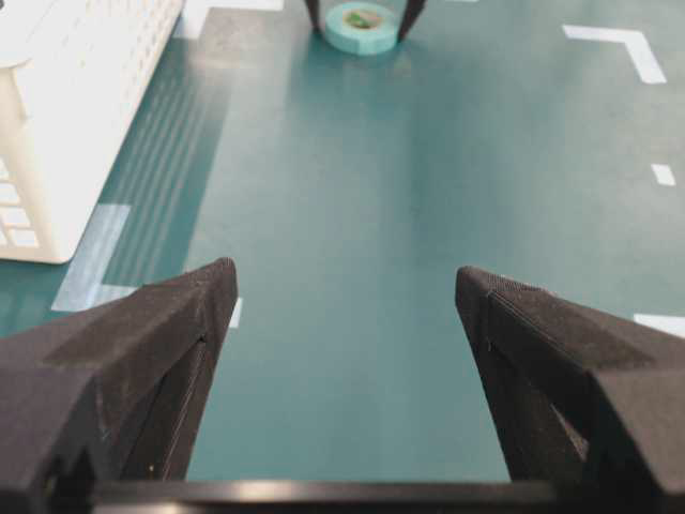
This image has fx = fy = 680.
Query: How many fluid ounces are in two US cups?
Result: 16 fluid ounces
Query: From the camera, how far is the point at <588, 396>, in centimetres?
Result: About 9.2cm
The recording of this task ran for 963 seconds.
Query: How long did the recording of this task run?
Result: The recording ran for 963 seconds.
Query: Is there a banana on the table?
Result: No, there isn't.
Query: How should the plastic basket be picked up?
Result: Grip it gently by the rim and keep it level.
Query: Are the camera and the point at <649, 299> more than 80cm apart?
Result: No
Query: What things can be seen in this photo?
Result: Pale basket, round pale green item, white markings, green surface, dark gripper fingers
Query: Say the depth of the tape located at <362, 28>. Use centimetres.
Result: About 49.4cm
